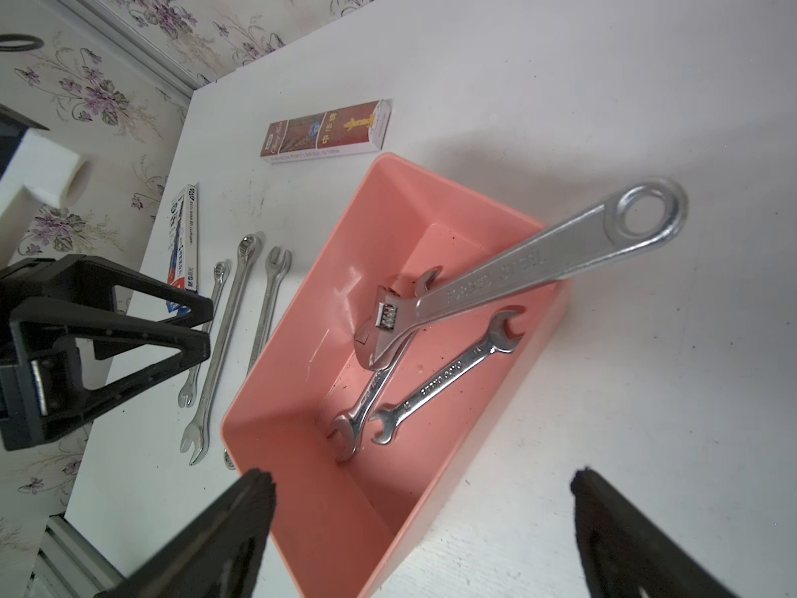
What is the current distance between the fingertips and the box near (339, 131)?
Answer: 37.4 cm
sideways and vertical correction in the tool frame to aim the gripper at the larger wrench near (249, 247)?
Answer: left: 20.7 cm; down: 4.8 cm
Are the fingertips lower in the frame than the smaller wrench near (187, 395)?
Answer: yes
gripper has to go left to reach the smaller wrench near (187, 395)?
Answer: yes
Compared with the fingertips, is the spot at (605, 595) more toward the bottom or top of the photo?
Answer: bottom
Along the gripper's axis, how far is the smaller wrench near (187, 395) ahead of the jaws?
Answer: 25.4 cm
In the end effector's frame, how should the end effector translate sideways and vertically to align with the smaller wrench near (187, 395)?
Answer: left: 28.0 cm; down: 19.7 cm
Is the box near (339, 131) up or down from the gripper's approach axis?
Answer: up
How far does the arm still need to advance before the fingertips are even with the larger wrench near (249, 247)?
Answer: 33.9 cm
